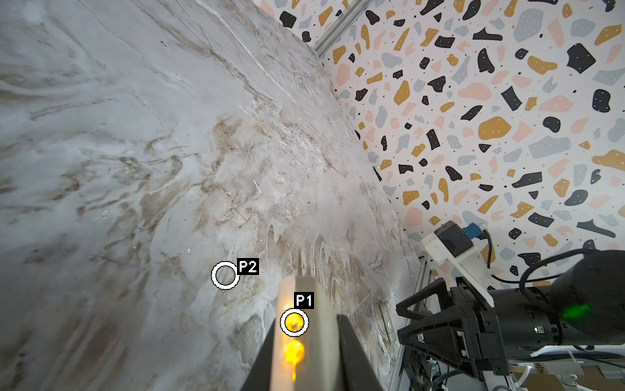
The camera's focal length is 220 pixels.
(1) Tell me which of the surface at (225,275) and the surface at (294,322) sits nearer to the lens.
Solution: It looks like the surface at (294,322) is nearer.
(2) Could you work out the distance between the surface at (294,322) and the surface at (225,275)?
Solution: The distance is about 5.8 inches.
